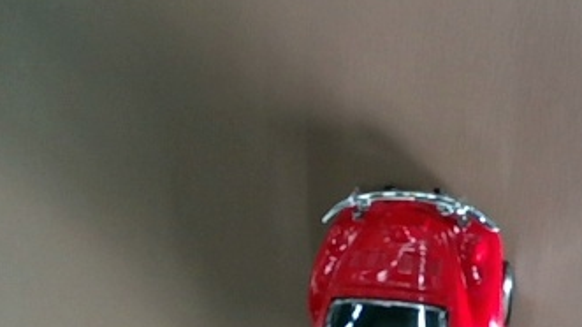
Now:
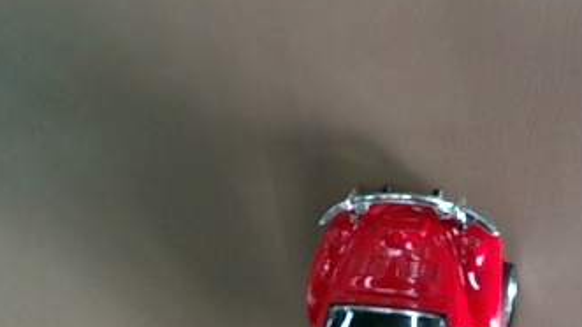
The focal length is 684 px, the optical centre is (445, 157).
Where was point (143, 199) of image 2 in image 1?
out of view
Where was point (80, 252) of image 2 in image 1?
out of view
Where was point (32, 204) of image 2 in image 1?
out of view
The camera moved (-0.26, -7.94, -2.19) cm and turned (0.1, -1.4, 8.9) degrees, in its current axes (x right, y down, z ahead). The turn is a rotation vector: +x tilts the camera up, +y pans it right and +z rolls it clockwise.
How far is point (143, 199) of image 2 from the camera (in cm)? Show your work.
Match in image 1: out of view, so can't triangulate
Depth by eye ≈ 17.4 cm
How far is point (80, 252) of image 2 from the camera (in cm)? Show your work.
Match in image 1: out of view, so can't triangulate
Depth by eye ≈ 18.5 cm
